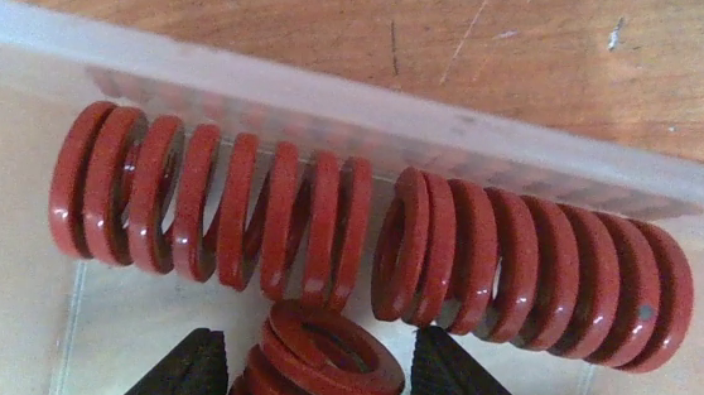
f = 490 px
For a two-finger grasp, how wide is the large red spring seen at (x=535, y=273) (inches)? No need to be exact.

1 in

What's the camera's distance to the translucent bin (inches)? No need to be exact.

4 in

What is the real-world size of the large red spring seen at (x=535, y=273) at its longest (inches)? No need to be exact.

2 in

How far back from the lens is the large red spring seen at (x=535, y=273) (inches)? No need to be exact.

3 in

